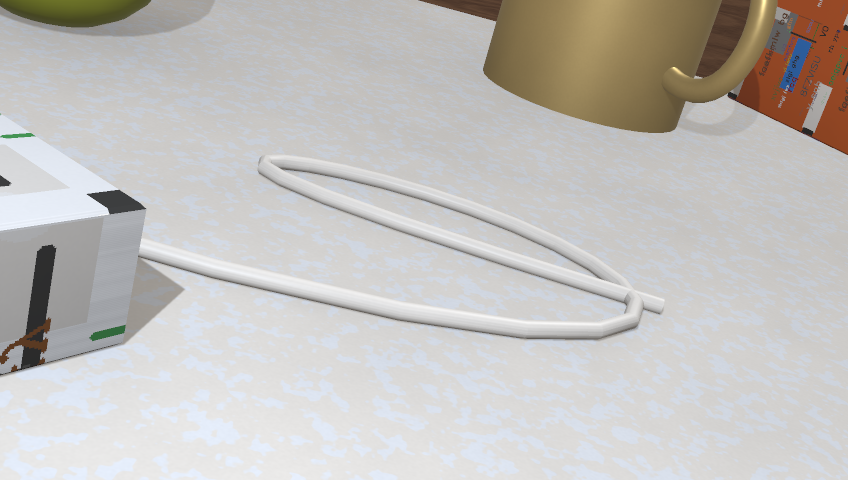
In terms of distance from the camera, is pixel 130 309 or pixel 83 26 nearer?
pixel 130 309

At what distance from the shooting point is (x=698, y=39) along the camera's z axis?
457 millimetres

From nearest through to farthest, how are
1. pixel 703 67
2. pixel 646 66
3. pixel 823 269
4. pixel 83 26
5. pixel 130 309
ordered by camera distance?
pixel 130 309 → pixel 823 269 → pixel 83 26 → pixel 646 66 → pixel 703 67

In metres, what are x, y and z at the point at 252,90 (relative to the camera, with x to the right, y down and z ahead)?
(-0.058, -0.050, 0.367)

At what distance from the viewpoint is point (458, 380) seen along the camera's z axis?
0.217 meters

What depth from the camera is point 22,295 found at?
174mm

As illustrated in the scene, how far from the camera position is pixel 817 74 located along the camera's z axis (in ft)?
1.783

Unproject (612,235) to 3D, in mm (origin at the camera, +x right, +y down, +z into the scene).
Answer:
(56, -1, 325)

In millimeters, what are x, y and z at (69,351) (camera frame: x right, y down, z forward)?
(-61, 19, 187)

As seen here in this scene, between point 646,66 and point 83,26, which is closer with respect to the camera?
point 83,26

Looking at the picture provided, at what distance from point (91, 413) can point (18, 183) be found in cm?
4.0

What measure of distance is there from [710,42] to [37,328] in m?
3.466

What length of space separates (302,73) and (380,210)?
0.138m

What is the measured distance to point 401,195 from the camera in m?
0.309

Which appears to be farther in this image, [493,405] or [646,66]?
[646,66]

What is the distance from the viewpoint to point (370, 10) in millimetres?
554

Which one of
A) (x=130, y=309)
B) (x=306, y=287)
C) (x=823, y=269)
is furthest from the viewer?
(x=823, y=269)

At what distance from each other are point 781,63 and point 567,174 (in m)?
0.242

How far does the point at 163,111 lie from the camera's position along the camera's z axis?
0.323 m

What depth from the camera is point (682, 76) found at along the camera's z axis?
1.470 feet

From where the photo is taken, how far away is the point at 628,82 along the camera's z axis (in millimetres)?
448
